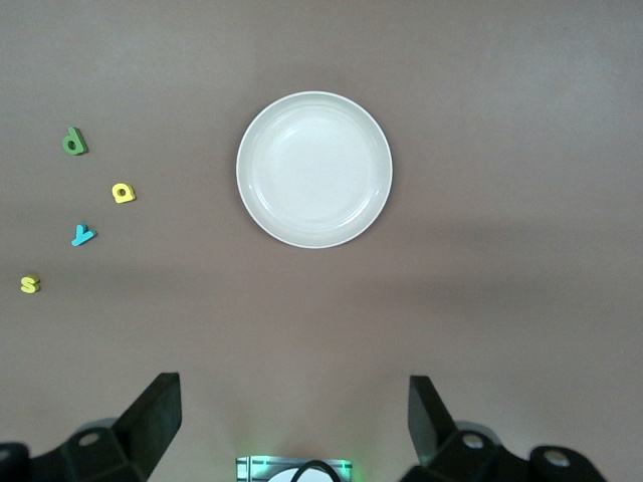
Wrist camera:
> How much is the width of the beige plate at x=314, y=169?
19.8 cm.
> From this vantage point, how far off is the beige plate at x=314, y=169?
51.4 cm.
